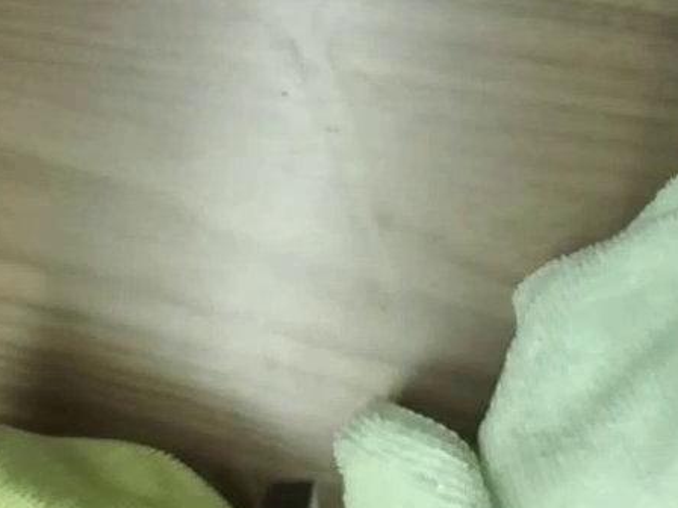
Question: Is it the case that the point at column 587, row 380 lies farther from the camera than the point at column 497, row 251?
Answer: no

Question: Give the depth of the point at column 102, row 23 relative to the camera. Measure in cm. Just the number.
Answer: 30.2

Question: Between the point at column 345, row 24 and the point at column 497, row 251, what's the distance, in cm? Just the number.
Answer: 6.8

